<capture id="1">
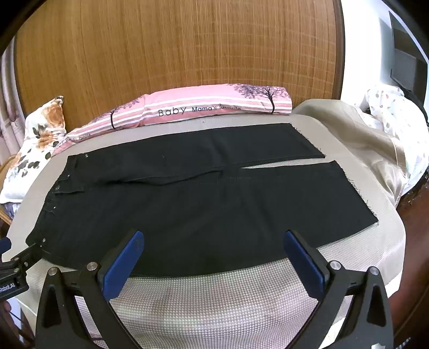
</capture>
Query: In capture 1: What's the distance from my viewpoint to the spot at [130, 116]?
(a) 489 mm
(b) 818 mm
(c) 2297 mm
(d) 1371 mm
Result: a
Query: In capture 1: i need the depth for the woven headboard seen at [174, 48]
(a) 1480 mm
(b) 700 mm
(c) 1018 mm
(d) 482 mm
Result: d
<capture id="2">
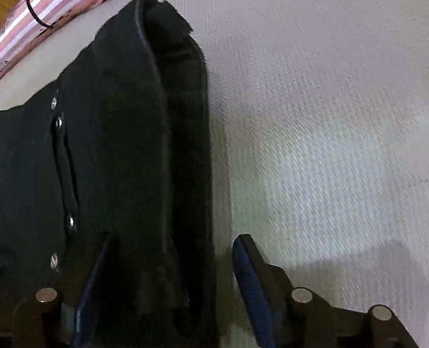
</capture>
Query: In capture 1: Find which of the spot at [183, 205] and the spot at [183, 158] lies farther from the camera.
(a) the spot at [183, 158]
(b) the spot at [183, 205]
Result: a
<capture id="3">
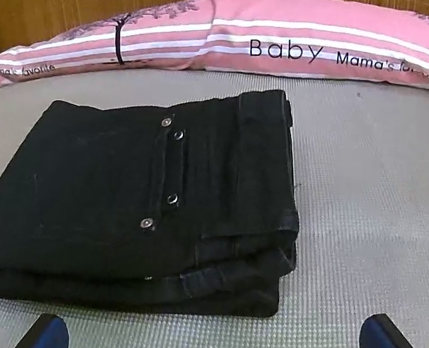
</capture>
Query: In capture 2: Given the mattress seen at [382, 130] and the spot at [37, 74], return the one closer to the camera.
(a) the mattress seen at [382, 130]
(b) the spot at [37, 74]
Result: a
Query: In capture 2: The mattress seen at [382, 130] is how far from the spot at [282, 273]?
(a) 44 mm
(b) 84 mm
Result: b
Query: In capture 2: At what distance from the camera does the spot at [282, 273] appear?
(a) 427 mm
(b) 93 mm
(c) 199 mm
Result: b
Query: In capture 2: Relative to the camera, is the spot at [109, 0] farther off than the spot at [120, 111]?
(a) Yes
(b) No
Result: a
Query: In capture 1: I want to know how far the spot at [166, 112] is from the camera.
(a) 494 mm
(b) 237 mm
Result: a
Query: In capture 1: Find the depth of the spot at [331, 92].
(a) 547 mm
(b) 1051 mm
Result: a
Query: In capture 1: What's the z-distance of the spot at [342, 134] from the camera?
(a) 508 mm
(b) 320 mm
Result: a
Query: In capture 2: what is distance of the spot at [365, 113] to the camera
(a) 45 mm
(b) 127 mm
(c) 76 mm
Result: b
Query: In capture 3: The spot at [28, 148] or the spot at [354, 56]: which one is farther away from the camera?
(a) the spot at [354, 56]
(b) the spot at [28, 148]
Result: a
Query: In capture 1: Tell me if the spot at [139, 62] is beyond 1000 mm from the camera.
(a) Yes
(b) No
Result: b
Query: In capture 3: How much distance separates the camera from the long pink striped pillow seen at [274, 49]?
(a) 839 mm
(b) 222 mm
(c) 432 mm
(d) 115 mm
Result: c
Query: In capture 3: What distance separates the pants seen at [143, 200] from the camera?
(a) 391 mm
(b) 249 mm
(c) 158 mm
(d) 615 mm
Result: b
